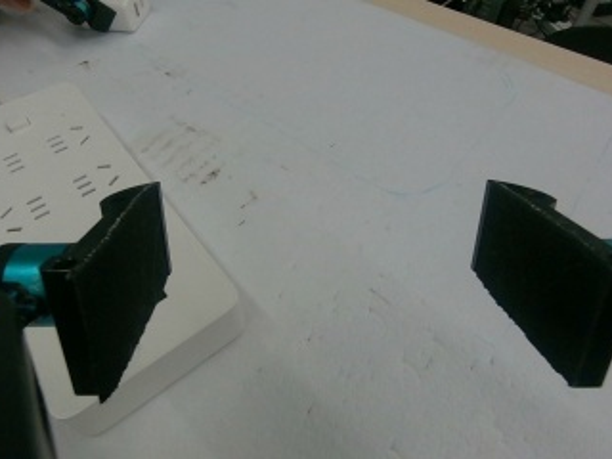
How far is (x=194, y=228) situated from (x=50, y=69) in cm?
22.0

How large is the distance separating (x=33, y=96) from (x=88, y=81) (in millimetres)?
70

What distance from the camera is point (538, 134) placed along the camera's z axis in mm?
300

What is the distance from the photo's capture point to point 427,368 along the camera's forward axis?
0.197 m

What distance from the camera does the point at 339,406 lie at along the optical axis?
0.608 ft

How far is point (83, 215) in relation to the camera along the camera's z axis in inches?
8.18

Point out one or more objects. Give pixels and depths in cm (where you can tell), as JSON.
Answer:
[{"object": "charger", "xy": [117, 10]}, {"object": "power strip", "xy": [81, 209], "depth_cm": 21.0}]

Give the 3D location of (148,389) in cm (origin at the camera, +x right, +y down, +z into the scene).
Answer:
(-6.7, 6.8, 17.4)

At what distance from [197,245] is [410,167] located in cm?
15.1

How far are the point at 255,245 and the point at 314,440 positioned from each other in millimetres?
105

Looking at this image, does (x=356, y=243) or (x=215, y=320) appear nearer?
(x=215, y=320)

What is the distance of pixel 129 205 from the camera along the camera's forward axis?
0.092 meters

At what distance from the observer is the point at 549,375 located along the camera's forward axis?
0.647ft

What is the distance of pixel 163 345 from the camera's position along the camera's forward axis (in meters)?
0.168

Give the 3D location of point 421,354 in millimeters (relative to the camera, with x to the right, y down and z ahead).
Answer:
(55, 60, 201)

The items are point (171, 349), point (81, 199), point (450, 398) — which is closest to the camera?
point (171, 349)

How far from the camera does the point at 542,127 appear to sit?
304 millimetres

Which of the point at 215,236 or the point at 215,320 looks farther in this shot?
the point at 215,236
